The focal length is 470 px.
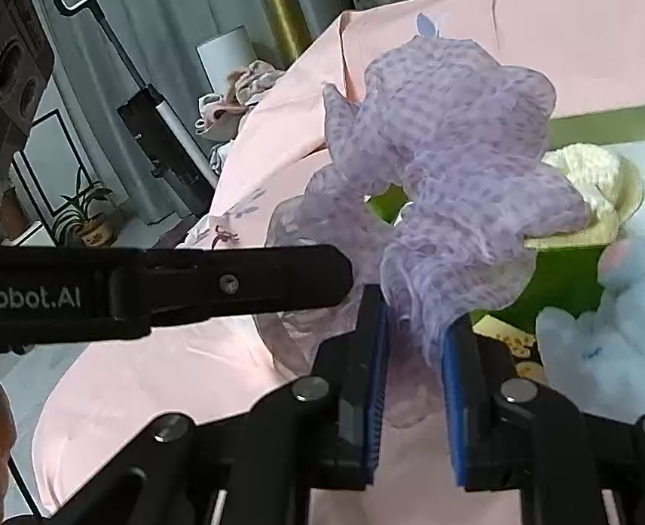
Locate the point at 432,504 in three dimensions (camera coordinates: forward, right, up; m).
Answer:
(0.215, 0.050, -0.129)

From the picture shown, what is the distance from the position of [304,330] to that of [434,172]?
2.73 inches

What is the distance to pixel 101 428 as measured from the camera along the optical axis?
378 mm

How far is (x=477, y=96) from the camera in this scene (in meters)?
0.11

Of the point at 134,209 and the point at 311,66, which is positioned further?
the point at 134,209

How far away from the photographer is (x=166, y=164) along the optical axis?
146.7cm

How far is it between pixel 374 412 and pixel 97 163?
8.748 feet

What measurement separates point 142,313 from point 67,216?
2.55 m

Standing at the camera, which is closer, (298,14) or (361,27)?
(361,27)

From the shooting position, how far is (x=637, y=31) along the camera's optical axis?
1.414ft

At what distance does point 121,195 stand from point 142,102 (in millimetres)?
1202

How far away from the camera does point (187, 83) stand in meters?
1.64

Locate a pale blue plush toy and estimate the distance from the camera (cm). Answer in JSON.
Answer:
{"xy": [634, 331], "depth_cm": 16.1}

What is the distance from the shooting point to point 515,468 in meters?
0.07

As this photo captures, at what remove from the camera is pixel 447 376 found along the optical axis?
0.288 feet

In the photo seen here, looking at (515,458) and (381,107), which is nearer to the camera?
(515,458)

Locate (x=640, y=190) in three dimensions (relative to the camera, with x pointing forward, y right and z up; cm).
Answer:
(32.0, 26.6, 5.3)

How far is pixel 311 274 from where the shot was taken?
0.13 m
